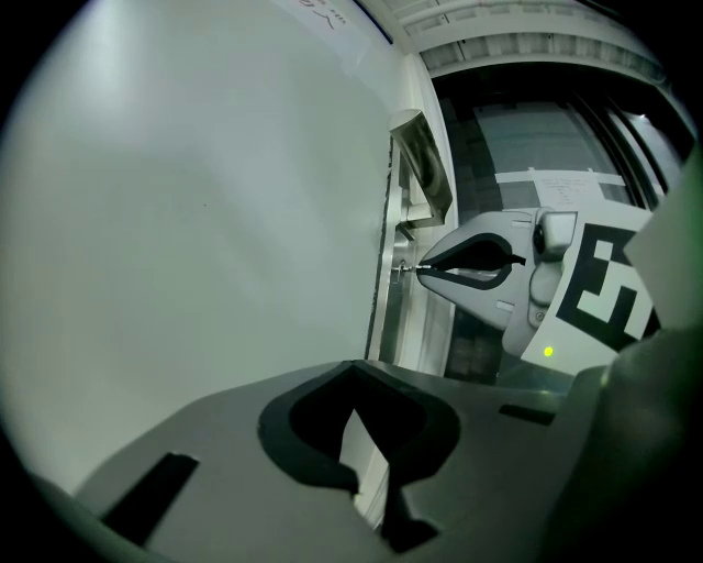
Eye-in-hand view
From the look of it, pixel 489,221 is 4.6 inches from the camera.
Taking pixel 341,138 as the reference, pixel 421,350 is farther away by 3.7 inches.
The range from the camera to the key at 404,266 is 7.6 inches.
Seen from the camera, pixel 385,202 lies at a depth of 7.2 inches.
The estimated depth of pixel 391,168 from the camera is 7.4 inches.
